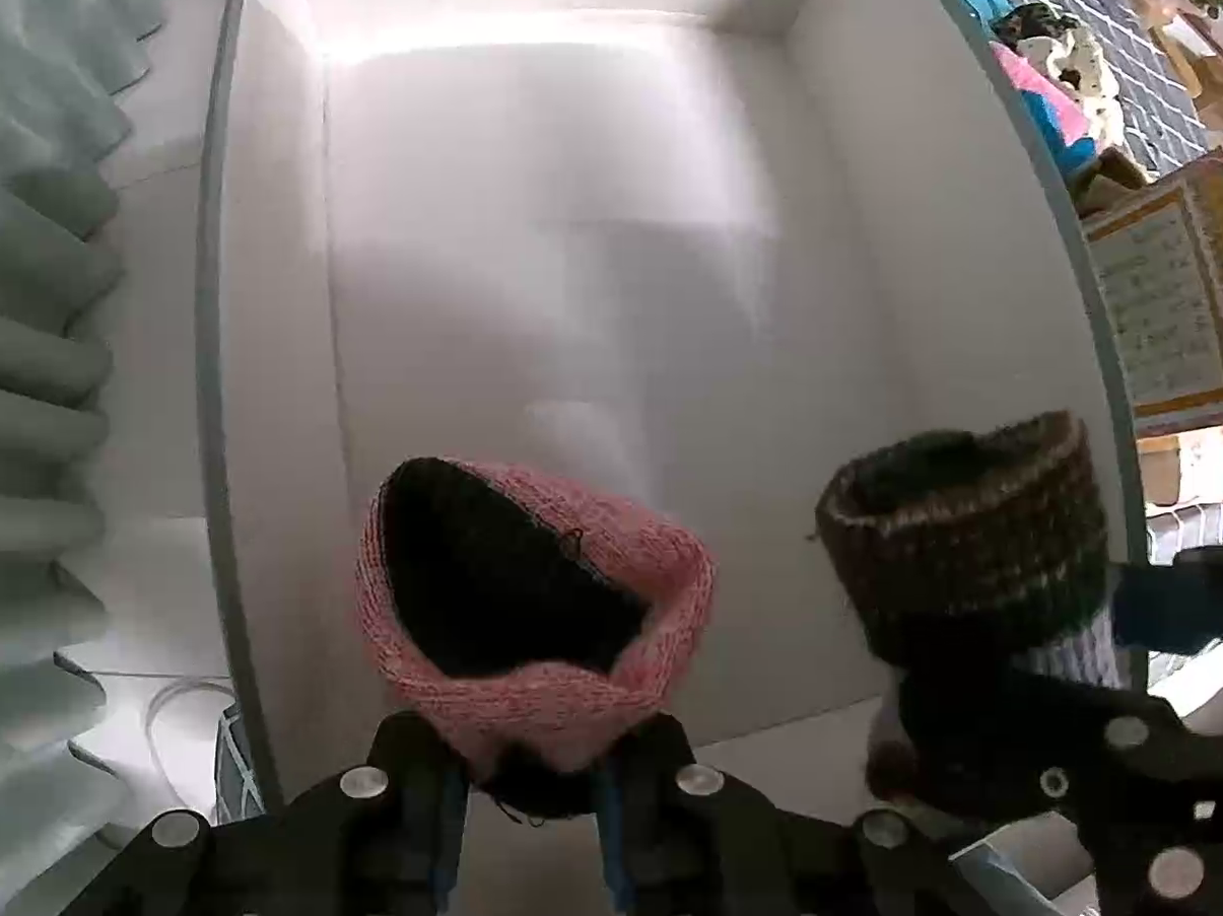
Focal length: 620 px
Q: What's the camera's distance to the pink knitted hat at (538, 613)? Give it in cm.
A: About 9.0 centimeters.
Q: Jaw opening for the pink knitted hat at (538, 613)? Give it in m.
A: 0.047 meters
